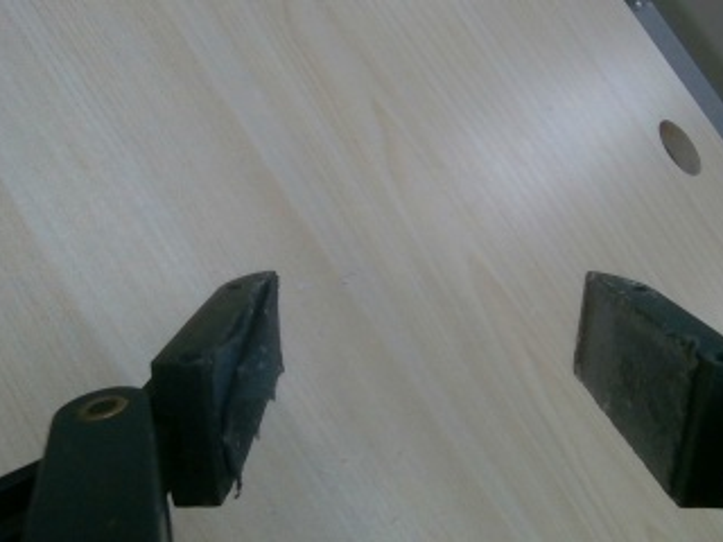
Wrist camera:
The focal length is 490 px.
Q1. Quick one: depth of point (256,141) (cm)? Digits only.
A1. 19.9

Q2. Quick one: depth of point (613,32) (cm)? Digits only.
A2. 39.4

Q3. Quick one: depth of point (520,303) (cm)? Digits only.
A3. 23.4

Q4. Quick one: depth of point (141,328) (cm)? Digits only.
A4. 15.5

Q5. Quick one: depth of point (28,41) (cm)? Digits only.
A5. 17.1

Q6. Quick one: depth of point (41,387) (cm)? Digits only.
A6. 13.9

